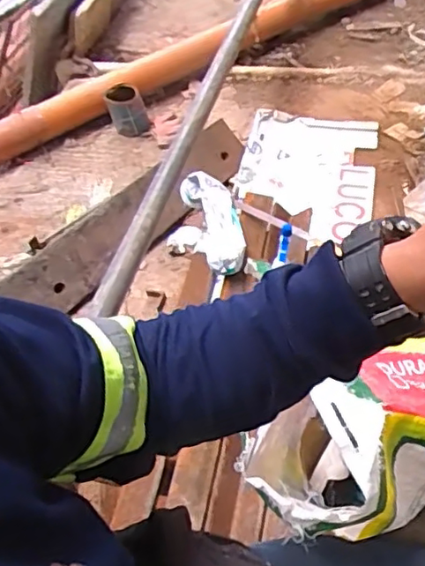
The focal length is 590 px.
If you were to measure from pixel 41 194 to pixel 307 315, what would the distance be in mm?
1569

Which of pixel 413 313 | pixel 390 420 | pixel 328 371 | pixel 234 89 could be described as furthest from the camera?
pixel 234 89

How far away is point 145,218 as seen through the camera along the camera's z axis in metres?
1.152

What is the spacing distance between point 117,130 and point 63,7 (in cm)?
55.3

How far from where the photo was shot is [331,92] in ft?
6.692

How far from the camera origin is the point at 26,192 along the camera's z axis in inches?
71.08

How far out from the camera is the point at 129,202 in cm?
155.7

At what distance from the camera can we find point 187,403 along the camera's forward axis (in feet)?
1.279

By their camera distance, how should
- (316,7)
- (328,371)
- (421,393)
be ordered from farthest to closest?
(316,7) > (421,393) > (328,371)

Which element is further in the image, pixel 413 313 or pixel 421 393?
pixel 421 393

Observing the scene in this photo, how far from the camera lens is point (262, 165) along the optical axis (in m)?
1.752

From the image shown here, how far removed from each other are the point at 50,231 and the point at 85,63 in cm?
81.4

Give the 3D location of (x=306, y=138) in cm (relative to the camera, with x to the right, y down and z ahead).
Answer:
(29.6, -44.9, 181.3)

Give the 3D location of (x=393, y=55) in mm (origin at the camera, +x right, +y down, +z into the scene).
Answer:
(674, -843, 2125)

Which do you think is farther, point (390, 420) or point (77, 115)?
point (77, 115)

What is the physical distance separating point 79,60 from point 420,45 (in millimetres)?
1245

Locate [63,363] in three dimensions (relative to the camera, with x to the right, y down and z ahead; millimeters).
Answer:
(-77, 43, 327)

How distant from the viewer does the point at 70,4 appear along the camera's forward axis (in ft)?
7.092

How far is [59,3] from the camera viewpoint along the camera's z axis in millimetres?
2119

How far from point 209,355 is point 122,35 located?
2.203 meters

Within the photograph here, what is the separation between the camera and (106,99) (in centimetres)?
189.1

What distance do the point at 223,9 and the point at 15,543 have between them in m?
2.385

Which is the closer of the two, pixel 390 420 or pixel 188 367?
pixel 188 367
